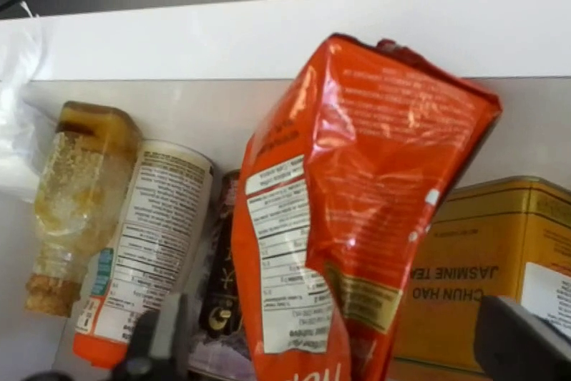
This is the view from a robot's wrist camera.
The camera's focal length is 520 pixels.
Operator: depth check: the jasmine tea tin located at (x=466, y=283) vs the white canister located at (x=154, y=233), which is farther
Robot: The white canister
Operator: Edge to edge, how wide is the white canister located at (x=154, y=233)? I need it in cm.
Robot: 5 centimetres
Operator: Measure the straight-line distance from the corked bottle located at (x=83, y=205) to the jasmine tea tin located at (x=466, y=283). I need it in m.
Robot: 0.21 metres
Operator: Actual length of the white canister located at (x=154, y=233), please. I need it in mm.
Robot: 145 millimetres
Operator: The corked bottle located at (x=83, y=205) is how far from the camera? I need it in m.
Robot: 0.29 metres
